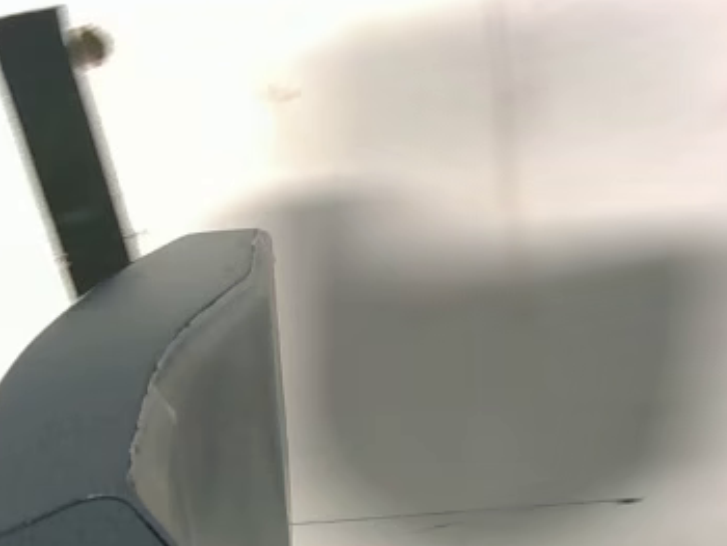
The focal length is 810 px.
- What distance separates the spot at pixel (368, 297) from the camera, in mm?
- It's about 204 millimeters away.
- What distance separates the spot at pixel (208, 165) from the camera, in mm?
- It's about 189 millimeters away.
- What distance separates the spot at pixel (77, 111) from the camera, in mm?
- It's about 184 millimeters away.
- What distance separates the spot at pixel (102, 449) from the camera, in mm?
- It's about 76 millimeters away.
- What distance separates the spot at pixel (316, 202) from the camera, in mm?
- It's about 194 millimeters away.
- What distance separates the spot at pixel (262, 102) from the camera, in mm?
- It's about 184 millimeters away.
